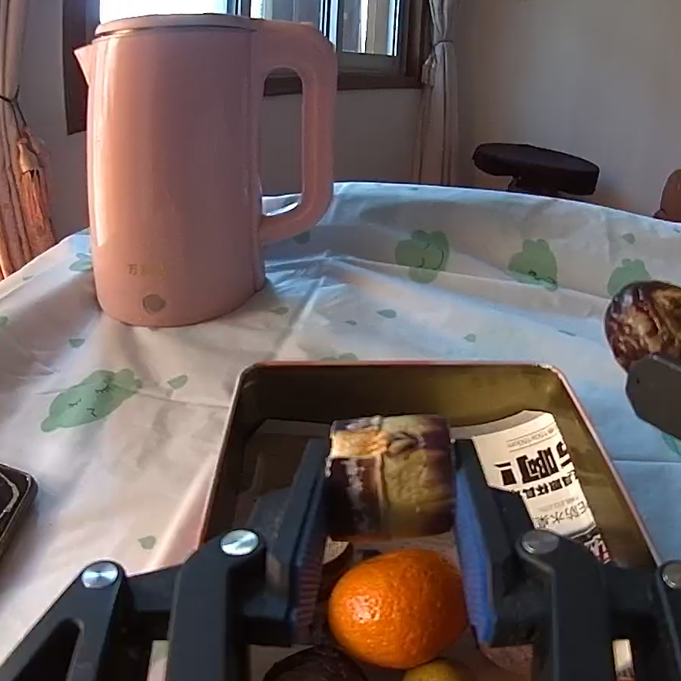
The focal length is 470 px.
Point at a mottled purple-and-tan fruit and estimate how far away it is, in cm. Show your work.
Location: (390, 486)
Edges: (329, 480), (453, 476)
Size in pixels = sqrt((453 - 329)**2 + (480 - 476)**2) = 124 px
True size ~ 2.8 cm
Distance from the camera = focal length * true size / size in pixels = 470 * 2.8 / 124 = 10.6 cm
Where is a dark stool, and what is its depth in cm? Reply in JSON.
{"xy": [536, 167], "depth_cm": 186.3}
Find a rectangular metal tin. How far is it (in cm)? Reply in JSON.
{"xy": [395, 382], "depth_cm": 21.8}
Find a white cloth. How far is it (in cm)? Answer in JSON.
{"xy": [480, 300], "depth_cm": 35.0}
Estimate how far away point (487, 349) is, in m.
0.306
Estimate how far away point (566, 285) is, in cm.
38.4
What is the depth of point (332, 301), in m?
0.343
